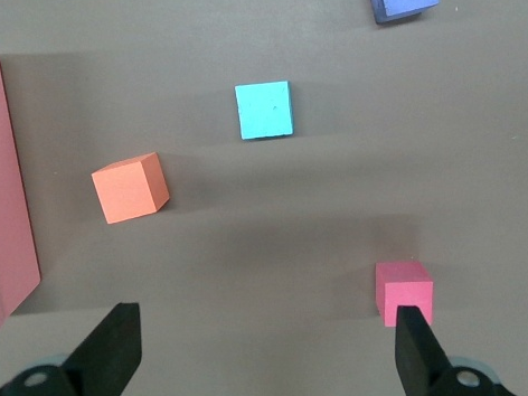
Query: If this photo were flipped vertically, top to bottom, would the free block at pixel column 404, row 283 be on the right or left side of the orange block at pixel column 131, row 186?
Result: right
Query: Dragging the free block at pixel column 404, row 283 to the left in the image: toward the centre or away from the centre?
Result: toward the centre
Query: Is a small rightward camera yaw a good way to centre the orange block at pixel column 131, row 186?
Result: no
